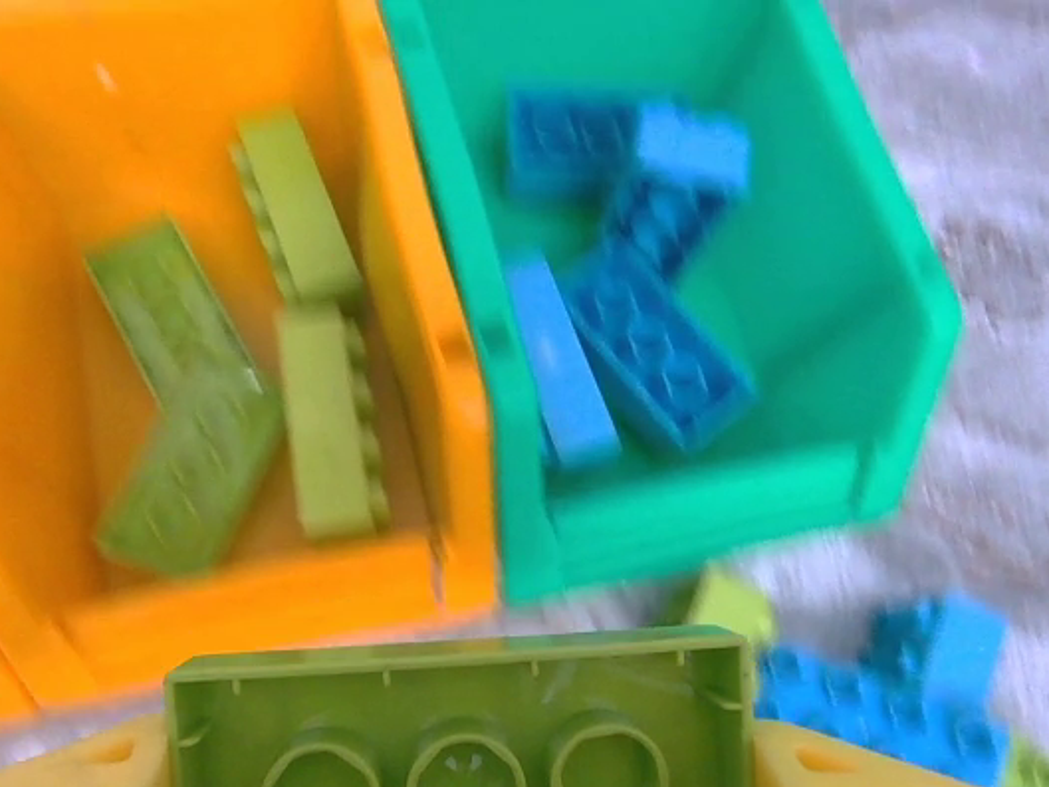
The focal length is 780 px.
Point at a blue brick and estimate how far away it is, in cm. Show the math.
Location: (665, 375)
Opposite edges: (571, 274), (718, 432)
Size in the image = √((718 − 571)² + (432 − 274)²) = 216 px
Real size ≈ 6.7 cm
Distance from the camera = focal length × real size ÷ size in the image = 780 × 6.7 ÷ 216 = 24.2 cm
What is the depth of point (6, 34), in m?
0.20
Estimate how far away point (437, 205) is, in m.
0.19
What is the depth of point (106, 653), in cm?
19.0
